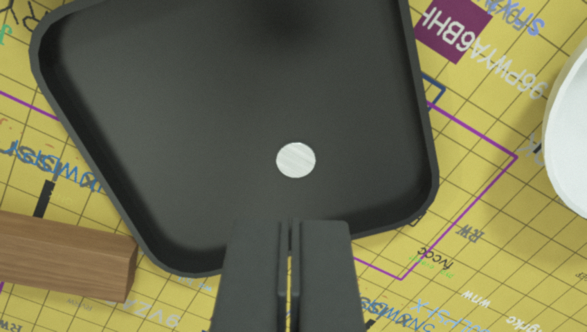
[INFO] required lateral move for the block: Left.
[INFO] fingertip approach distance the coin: 0.127 m.
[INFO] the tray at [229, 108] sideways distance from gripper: Left: 0.035 m.
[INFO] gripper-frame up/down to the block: Down: 0.100 m.
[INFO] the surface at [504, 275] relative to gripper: Right: 0.146 m; down: 0.136 m; forward: 0.134 m.
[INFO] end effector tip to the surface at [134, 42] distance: 0.153 m.
